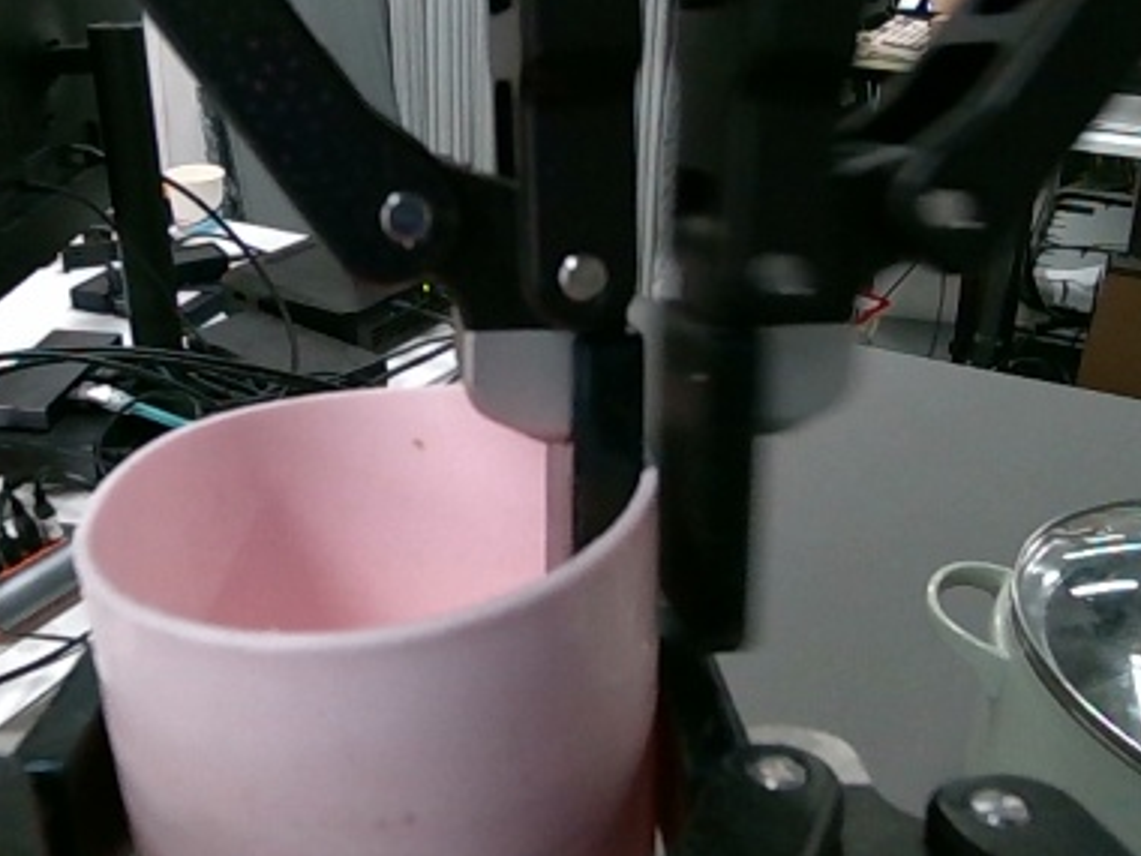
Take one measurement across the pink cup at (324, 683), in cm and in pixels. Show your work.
Real size ≈ 5.8 cm
Edge pixels: (100, 683), (653, 683)
Size in pixels = 653 − 100 = 553 px
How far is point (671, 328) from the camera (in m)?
0.132
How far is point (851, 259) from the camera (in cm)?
12.8
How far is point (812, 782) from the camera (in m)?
0.110
